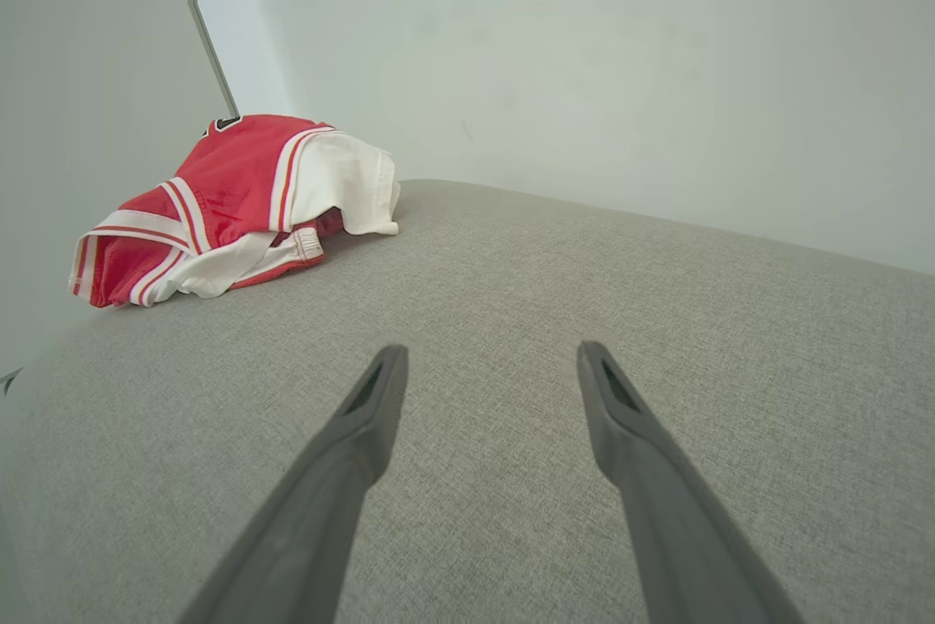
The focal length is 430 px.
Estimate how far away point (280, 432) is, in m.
0.217
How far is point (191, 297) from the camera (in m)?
0.353
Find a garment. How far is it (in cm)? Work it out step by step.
Pixel: (223, 228)
Endpoints: (75, 253), (387, 154)
Size in the image = √((387 − 75)² + (253 − 154)²) = 327 px
True size ≈ 27.3 cm
Distance from the camera = focal length × true size ÷ size in the image = 430 × 27.3 ÷ 327 = 35.9 cm
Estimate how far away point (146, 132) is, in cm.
81.7
